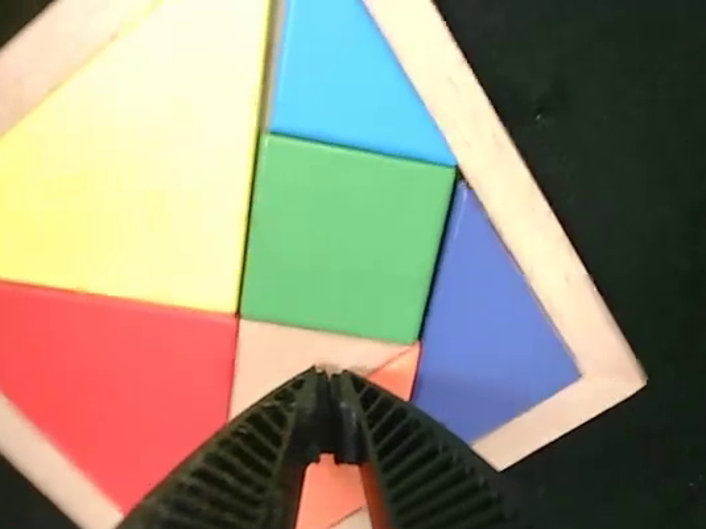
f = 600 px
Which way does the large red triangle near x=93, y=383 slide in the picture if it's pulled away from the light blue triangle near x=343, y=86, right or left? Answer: Left
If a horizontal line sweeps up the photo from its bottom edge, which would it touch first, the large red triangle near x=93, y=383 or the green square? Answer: The large red triangle
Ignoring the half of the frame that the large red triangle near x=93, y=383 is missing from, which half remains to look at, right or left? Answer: Left
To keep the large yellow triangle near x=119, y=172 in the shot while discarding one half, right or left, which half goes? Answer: Right
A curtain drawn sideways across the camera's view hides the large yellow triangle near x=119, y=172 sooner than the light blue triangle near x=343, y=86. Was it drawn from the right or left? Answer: Left
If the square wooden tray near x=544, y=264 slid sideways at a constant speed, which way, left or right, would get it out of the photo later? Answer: Left
